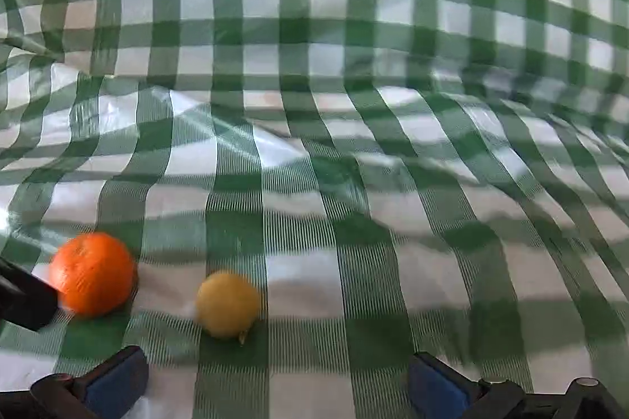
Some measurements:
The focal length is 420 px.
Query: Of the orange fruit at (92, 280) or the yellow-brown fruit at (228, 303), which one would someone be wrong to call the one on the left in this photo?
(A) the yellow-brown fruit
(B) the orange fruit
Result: (A)
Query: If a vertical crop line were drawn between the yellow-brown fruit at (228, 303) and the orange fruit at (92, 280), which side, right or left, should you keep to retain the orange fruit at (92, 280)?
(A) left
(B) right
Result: (A)
